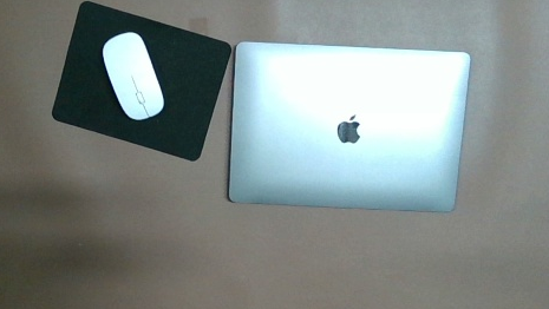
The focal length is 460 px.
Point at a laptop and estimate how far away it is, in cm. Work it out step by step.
Pixel: (339, 126)
Endpoints: (232, 121), (462, 133)
Span in pixels = sqrt((462 - 232)**2 + (133 - 121)**2) = 230 px
True span ~ 30.2 cm
Distance from the camera = focal length * true span / span in pixels = 460 * 30.2 / 230 = 60.4 cm
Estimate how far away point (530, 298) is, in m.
0.63
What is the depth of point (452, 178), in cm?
60.5
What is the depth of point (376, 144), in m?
0.60
